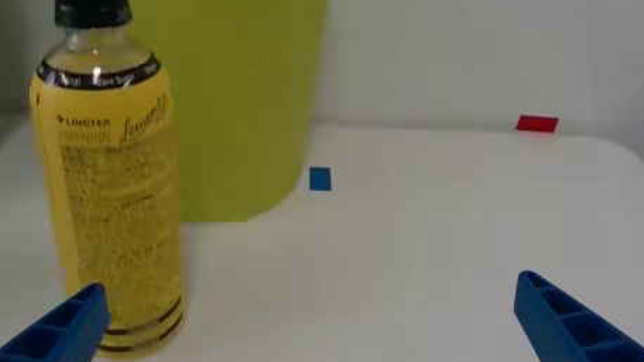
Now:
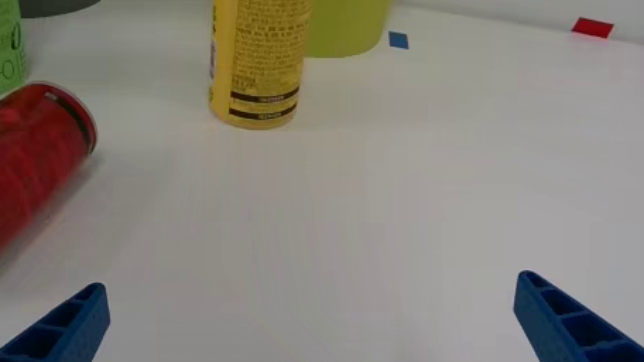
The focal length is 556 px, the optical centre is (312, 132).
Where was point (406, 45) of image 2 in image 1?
[328, 185]
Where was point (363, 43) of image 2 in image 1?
[275, 195]
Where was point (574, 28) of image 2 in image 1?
[517, 126]
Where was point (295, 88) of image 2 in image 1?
[174, 304]
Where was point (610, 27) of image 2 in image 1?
[556, 121]
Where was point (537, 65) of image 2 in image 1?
[477, 189]
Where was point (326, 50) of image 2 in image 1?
[231, 213]
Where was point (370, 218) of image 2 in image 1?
out of view
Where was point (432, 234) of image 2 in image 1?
out of view
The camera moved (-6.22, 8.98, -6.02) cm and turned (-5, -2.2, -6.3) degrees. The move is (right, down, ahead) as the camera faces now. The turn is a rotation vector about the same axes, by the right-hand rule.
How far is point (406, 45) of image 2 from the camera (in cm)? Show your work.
Match in image 1: (328, 185)
Lens distortion: small
With the camera's turn undone = (328, 185) rotated by (5, 2.2, 6.3) degrees = (346, 139)
Shift in y = 139 - 45 = 94 px
Pixels from centre = 139 - 132 = 7 px
Depth = (focal length * move down - pixels from centre * move ahead) / shift = (556 * 8.98 - 7 * (-6.02)) / 94 = (4992.88 - (-42.14)) / 94 = 5035.02 / 94 = 53.6 cm
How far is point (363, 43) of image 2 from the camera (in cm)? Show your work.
Match in image 1: (275, 195)
Lens distortion: small
With the camera's turn undone = (275, 195) rotated by (5, 2.2, 6.3) degrees = (293, 143)
Shift in y = 143 - 43 = 100 px
Pixels from centre = 143 - 132 = 11 px
Depth = (focal length * move down - pixels from centre * move ahead) / shift = (556 * 8.98 - 11 * (-6.02)) / 100 = (4992.88 - (-66.22)) / 100 = 5059.1 / 100 = 50.6 cm
